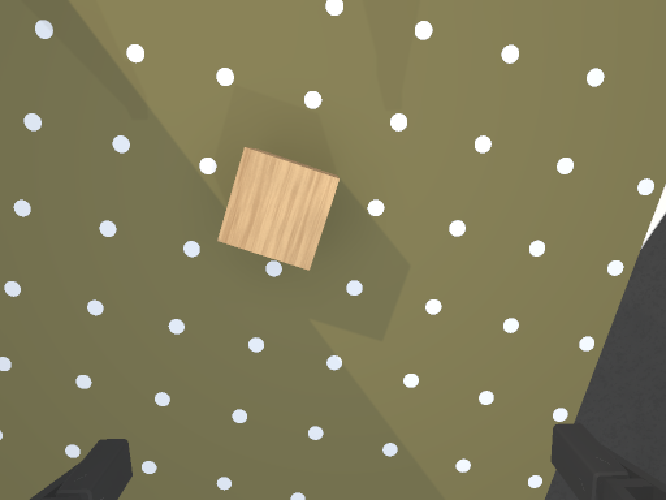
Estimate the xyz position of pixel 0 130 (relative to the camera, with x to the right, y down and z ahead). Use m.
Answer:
(-0.165, -0.059, 0.228)

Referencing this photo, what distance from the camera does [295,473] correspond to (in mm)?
266

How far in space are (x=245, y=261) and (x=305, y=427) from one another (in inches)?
4.00

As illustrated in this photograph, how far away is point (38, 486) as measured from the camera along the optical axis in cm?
26.6

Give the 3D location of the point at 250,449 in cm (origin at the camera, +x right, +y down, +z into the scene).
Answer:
(-4.7, 11.4, 26.3)

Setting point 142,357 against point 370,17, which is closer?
point 370,17

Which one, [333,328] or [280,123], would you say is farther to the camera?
[333,328]

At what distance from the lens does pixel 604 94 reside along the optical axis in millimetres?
227

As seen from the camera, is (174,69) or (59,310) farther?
(59,310)

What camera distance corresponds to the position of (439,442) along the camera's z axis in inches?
10.35

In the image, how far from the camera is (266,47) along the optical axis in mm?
221

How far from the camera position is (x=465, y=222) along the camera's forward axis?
0.239 meters

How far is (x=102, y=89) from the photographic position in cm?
22.4

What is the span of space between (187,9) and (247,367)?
18.4 cm

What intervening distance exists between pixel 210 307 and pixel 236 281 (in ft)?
0.067

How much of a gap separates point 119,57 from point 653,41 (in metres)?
0.259

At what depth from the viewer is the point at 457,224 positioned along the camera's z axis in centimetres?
23.9

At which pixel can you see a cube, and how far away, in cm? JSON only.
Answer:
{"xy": [277, 207], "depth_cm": 19.5}
